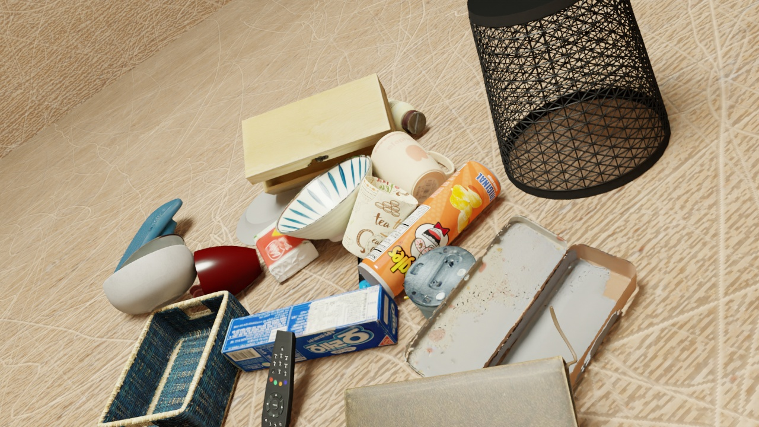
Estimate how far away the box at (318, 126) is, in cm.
90.8
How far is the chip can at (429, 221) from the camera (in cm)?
71.4
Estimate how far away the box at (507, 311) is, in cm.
55.1
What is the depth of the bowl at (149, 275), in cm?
81.5
